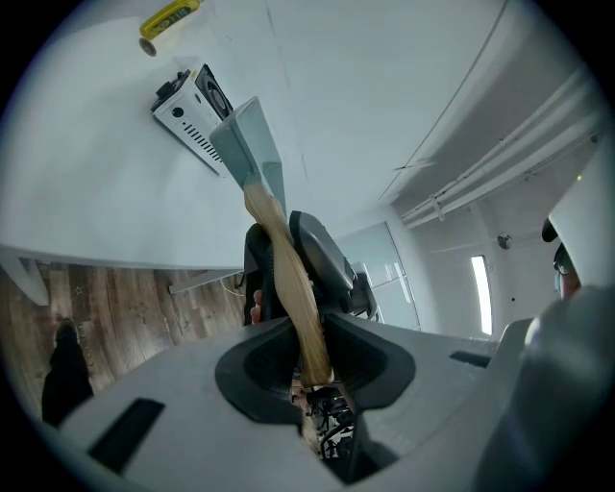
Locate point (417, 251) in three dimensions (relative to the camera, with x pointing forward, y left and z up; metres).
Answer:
(2.463, -2.121, -0.110)

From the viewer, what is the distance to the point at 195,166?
0.879 feet

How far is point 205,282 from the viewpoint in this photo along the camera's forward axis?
2.240ft

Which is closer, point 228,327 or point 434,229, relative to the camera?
point 228,327

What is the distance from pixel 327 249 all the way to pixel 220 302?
1413 millimetres

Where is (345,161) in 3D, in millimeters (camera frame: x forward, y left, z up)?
(1025, -285, 653)

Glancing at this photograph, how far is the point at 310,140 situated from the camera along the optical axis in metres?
0.730

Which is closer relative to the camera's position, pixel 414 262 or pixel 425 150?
pixel 425 150

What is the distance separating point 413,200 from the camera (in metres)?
2.557

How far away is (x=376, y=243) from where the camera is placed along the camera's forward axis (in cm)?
257.0

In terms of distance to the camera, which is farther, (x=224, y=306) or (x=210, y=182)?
(x=224, y=306)

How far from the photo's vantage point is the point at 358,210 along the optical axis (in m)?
2.361

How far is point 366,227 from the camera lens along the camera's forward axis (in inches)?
102.77

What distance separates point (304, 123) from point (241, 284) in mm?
1613

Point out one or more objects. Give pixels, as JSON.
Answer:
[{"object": "stove", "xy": [185, 111]}, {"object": "pan", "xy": [253, 144]}]

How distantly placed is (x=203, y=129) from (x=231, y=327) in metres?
1.418

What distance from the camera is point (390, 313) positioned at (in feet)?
7.793

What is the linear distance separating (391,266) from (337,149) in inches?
92.63
